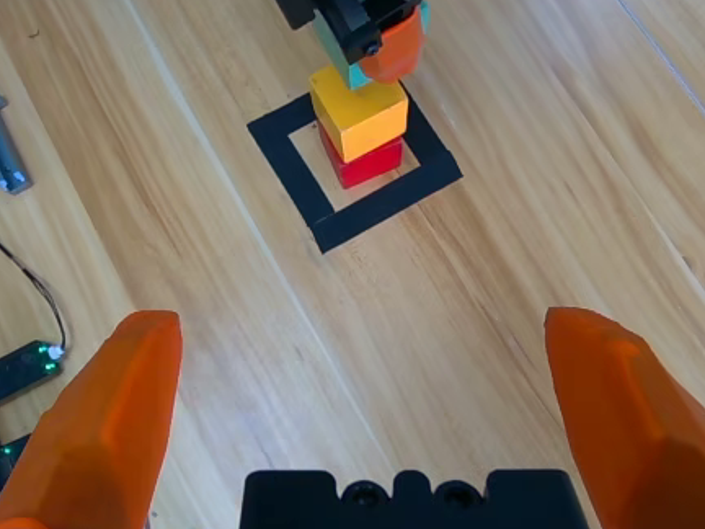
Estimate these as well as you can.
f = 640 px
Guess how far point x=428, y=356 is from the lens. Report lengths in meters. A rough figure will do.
0.39 m
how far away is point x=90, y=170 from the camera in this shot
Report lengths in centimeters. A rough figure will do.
42 cm
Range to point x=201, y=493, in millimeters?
372 mm
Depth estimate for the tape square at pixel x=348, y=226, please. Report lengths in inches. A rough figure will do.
16 in
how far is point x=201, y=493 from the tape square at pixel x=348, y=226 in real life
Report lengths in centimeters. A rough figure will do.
19 cm
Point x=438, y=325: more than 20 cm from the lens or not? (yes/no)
Yes
